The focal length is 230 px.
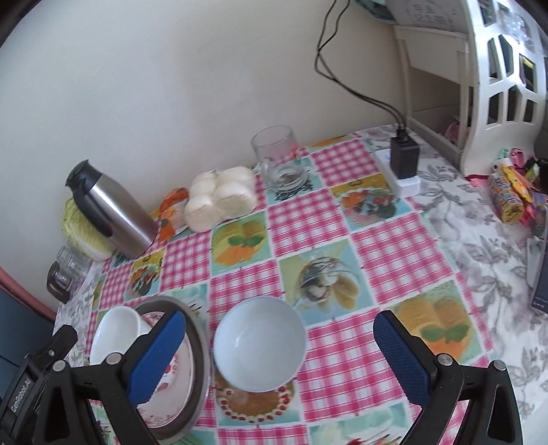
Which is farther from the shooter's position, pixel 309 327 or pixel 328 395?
pixel 309 327

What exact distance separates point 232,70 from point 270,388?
1.920ft

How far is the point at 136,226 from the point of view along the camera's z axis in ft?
1.568

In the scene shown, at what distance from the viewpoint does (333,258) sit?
32.7 cm

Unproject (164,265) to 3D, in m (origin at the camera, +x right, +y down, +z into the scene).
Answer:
(-0.237, 0.087, 0.441)

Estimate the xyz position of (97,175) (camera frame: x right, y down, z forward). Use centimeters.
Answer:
(-39.9, -11.9, 39.4)

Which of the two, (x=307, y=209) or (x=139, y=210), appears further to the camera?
(x=139, y=210)

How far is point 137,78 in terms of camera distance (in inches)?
15.19

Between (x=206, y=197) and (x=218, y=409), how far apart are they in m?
0.363

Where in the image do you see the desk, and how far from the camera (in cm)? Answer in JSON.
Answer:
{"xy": [384, 249], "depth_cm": 30.4}

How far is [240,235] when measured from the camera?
417 mm

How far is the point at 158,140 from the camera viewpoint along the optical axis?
0.513m

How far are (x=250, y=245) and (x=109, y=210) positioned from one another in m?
0.337

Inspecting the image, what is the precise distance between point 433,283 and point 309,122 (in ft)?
1.563

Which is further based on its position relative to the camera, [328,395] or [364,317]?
[364,317]

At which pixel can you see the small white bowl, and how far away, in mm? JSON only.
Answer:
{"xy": [260, 344], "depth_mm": 252}

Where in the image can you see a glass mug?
(279,157)

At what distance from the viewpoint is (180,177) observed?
1.972 ft

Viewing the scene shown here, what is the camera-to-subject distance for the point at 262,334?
0.850 ft

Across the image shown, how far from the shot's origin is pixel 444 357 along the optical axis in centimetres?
5.6
